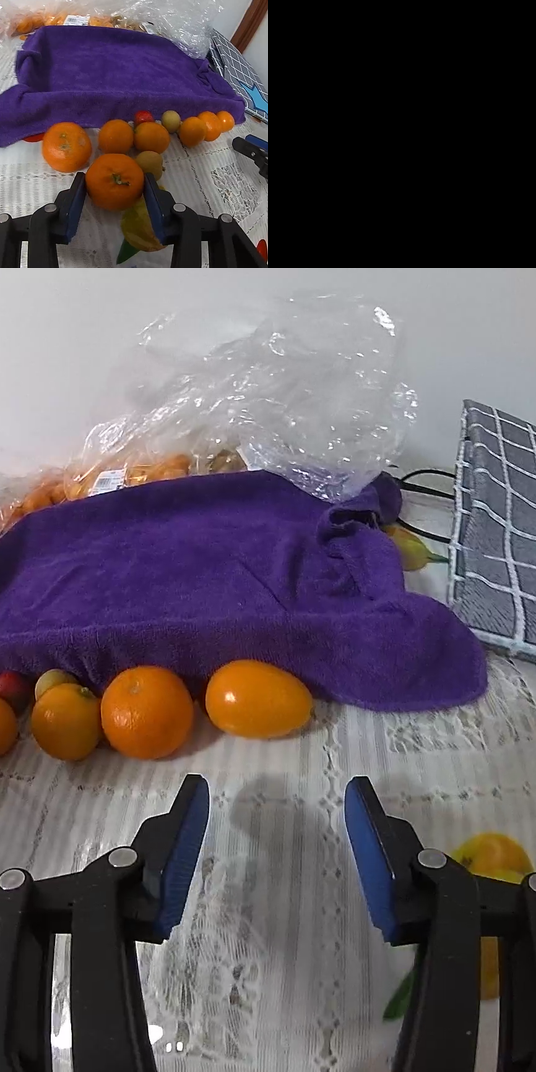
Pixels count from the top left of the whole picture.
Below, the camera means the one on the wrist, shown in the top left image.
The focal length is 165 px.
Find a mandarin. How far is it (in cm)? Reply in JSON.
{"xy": [115, 184], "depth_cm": 9.8}
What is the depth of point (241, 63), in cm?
36.1
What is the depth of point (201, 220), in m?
0.069
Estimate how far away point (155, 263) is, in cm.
9.8
